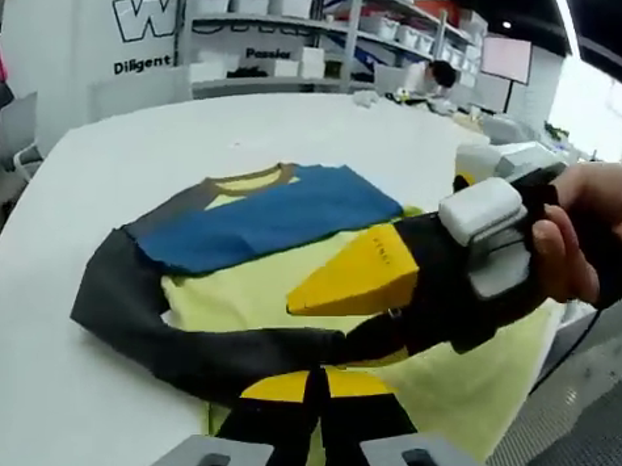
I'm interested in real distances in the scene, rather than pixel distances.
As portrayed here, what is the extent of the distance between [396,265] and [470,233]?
0.094 ft

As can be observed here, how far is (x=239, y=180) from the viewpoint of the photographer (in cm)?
39.1

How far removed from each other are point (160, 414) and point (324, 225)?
0.250 m

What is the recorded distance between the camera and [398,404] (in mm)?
73

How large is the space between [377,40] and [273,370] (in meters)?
3.232

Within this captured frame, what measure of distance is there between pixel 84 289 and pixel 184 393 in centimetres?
13.1

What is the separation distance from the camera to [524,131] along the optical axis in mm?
127

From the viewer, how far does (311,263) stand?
269mm

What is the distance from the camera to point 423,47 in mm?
2789

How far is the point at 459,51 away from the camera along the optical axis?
3.145 meters

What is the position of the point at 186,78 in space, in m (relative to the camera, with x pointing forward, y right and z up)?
(0.945, -0.512, 0.649)

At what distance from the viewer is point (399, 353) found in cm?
11.5

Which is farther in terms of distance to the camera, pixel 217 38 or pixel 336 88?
pixel 336 88

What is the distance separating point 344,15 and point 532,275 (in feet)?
10.085

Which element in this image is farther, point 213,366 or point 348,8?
point 348,8

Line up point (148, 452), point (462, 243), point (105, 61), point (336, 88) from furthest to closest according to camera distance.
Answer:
1. point (336, 88)
2. point (105, 61)
3. point (148, 452)
4. point (462, 243)

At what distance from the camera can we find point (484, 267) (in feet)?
0.305

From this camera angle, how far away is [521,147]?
11.9 cm

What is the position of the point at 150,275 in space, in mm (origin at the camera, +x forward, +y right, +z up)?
(225, -149, -37)

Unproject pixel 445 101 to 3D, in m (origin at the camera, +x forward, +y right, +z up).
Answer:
(1.283, 0.738, 0.730)

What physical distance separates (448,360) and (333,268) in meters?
0.167

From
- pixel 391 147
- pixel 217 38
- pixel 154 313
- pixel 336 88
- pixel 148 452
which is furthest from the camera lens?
pixel 336 88

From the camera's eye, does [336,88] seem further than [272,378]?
Yes
